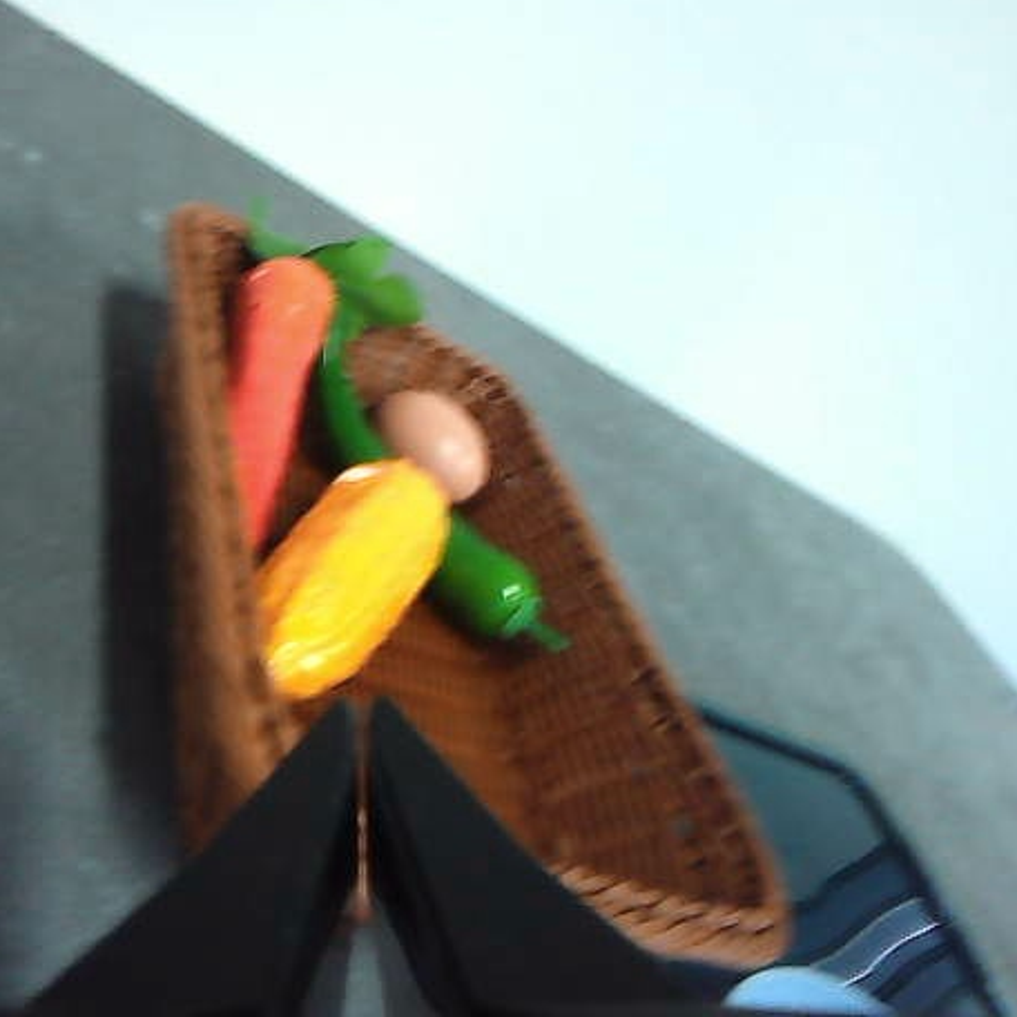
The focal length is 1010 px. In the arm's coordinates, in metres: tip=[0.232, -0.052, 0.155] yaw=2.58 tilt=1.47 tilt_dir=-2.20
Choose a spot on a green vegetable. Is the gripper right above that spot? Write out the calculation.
Green vegetable: at (480, 585)
Spot straight below the gripper: below the image
Gap right in the image ~ 0.107 m
Gap up in the image ~ 0.227 m
Image right, in the arm's axes = (cos(yaw), sin(yaw)) = (cos(2.58), sin(2.58)) = (-0.846, 0.533)
Image up, in the arm's axes = (-sin(yaw), cos(yaw)) = (-0.533, -0.846)
Move = gap right * image right + gap up * image up = 0.107 * (-0.846, 0.533) + 0.227 * (-0.533, -0.846) = (-0.212, -0.135) m
Goal = tip + move = (0.232, -0.052) + (-0.212, -0.135) = (0.020, -0.187) m
Distance to move = sqrt((-0.212)**2 + (-0.135)**2) = 0.251 m
Lined up (within 0.02 m)? 0.251 >= 0.02, so no
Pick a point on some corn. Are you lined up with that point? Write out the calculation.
Corn: at (351, 580)
Spot straight below the gripper: below the image
Gap right in the image ~ 0.039 m
Gap up in the image ~ 0.153 m
Image right, in the arm's axes = (cos(yaw), sin(yaw)) = (cos(2.58), sin(2.58)) = (-0.846, 0.533)
Image up, in the arm's axes = (-sin(yaw), cos(yaw)) = (-0.533, -0.846)
Move = gap right * image right + gap up * image up = 0.039 * (-0.846, 0.533) + 0.153 * (-0.533, -0.846) = (-0.115, -0.109) m
Goal = tip + move = (0.232, -0.052) + (-0.115, -0.109) = (0.117, -0.161) m
Distance to move = sqrt((-0.115)**2 + (-0.109)**2) = 0.158 m
Lined up (within 0.02 m)? 0.158 >= 0.02, so no
